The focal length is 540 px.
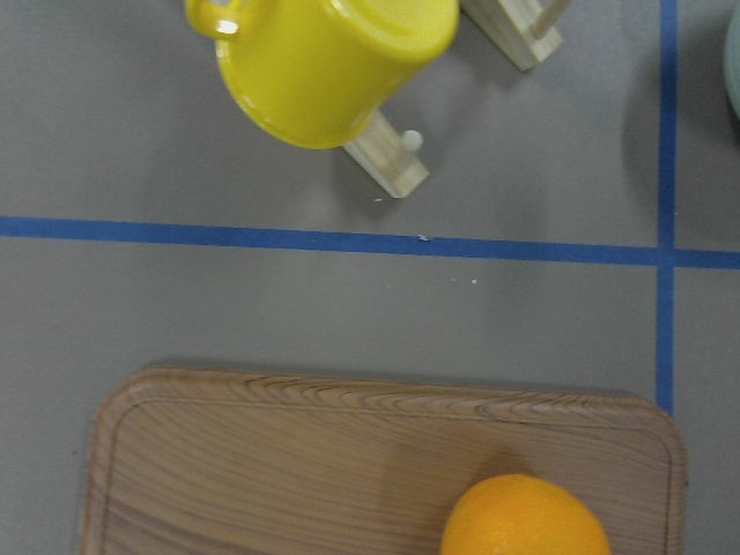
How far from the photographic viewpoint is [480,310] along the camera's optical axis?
290mm

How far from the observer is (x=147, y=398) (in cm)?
26.3

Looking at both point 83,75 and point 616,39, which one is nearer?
point 83,75

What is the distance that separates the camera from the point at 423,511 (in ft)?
0.885

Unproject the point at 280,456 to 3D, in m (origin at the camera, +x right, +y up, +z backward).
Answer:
(-0.044, -0.087, -0.265)

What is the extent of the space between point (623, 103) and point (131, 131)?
26.9 centimetres

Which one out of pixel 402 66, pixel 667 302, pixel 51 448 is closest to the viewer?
pixel 402 66

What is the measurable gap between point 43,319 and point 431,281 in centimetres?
20.1

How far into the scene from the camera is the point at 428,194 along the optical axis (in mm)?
290

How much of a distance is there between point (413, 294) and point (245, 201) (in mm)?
101

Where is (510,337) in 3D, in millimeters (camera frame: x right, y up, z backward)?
(76, -31, -290)

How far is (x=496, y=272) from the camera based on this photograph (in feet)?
0.956

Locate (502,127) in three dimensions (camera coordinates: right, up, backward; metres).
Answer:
(0.073, 0.084, -0.295)

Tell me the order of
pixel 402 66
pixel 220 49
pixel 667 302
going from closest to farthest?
pixel 402 66 → pixel 220 49 → pixel 667 302

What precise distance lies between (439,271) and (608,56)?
15.6 centimetres

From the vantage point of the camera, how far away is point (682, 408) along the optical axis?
0.296 m

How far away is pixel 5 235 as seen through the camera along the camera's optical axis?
27.2 cm

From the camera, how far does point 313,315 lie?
0.926ft

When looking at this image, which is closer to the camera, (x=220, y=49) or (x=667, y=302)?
(x=220, y=49)

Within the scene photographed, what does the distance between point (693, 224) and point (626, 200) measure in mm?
41

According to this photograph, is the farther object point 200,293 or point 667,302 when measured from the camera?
point 667,302

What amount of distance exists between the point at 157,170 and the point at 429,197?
0.143 m

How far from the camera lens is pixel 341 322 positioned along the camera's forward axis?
0.283 m
